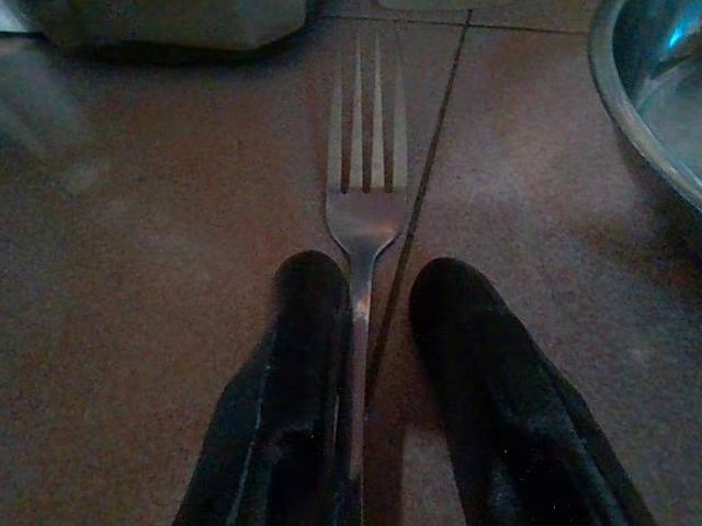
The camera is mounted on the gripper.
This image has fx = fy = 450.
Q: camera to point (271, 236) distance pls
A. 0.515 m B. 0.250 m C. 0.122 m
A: C
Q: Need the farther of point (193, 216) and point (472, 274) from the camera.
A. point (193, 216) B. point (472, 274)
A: A
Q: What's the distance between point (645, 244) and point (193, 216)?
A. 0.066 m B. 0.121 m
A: B
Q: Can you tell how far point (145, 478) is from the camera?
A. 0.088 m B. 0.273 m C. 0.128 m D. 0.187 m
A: A
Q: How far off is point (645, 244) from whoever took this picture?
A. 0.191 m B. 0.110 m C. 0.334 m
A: B
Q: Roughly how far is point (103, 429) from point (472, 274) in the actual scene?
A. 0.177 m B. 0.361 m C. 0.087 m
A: C
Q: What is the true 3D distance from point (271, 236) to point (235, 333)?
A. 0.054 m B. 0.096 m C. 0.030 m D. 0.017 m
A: C
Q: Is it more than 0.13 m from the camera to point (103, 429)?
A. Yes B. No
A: B
